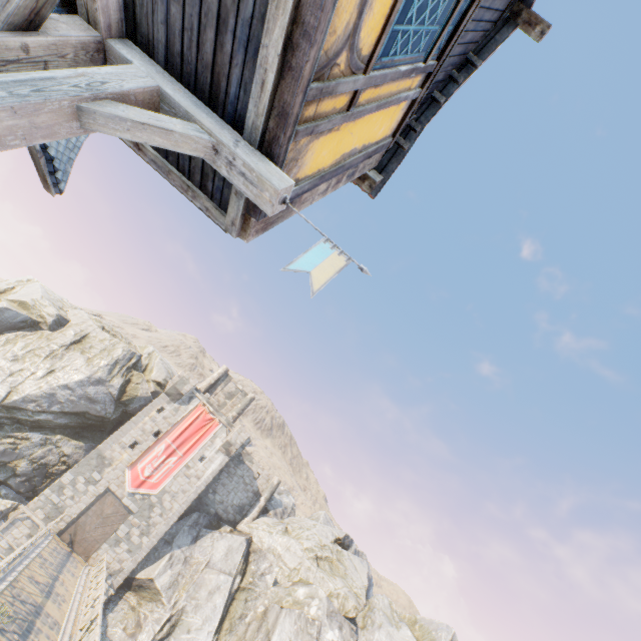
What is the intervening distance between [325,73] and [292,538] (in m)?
37.7

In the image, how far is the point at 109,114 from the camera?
2.11m

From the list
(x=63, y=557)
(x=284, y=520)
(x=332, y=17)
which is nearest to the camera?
(x=332, y=17)

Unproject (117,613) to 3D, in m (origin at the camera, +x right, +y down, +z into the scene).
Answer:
(-14.93, 21.57, 23.59)

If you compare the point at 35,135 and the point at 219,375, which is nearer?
the point at 35,135

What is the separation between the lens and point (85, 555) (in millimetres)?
24000

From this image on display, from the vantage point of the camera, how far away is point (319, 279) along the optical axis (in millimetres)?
2188

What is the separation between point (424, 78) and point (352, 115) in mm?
1782

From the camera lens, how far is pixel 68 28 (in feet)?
7.56

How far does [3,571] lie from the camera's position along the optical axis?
44.1 feet

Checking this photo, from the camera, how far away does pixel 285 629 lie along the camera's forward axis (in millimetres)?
23469

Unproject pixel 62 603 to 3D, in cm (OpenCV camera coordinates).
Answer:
(-1235, 1355, 1534)

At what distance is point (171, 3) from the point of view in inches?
86.4

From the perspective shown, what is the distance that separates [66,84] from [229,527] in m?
36.5

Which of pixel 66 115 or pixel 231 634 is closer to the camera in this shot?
pixel 66 115

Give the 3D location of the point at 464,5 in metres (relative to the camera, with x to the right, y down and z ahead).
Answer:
(1.52, -3.33, 3.39)

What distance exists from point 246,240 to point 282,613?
103 feet

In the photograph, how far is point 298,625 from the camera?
23828mm

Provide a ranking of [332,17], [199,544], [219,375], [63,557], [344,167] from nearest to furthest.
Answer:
1. [332,17]
2. [344,167]
3. [63,557]
4. [199,544]
5. [219,375]

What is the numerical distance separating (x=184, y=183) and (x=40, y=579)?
73.3ft

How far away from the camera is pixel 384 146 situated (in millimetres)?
4555

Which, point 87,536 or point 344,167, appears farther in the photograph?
point 87,536

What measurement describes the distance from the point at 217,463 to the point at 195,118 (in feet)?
109
